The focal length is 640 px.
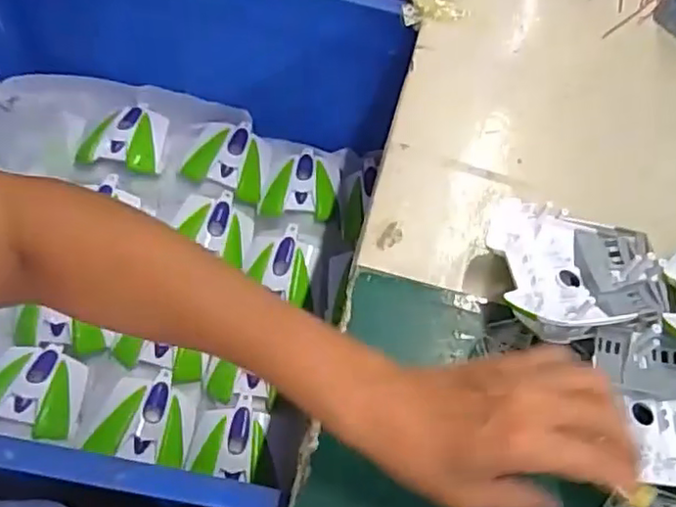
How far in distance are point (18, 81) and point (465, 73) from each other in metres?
0.544

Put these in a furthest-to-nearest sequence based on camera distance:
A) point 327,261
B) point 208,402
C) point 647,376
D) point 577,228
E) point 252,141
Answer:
point 252,141
point 327,261
point 208,402
point 577,228
point 647,376

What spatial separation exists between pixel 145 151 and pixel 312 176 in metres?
0.196

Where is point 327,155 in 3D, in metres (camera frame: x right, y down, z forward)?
(-0.010, -0.118, 0.809)

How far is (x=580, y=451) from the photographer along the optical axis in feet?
0.946

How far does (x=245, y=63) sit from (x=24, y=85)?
27.4cm

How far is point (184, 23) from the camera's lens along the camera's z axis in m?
0.710

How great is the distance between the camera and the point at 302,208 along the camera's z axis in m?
0.750

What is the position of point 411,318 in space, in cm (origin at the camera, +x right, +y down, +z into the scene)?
(5.1, 4.5, 42.9)

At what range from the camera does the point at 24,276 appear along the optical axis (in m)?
0.349

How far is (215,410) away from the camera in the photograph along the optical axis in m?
0.622

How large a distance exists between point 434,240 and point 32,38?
0.543m

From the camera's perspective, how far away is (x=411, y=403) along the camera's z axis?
30.8 centimetres

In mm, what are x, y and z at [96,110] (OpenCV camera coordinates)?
(-285, -166, 815)

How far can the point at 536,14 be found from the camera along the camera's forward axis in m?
0.568

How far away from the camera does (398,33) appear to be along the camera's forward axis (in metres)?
0.648

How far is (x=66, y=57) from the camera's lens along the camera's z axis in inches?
30.34

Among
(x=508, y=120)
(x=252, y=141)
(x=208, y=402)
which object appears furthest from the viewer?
(x=252, y=141)

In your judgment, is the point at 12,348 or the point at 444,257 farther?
the point at 12,348

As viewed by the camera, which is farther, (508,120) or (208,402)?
(208,402)

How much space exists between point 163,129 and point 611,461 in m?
0.645

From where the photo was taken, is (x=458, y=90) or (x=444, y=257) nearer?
(x=444, y=257)

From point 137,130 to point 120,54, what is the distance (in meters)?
0.081
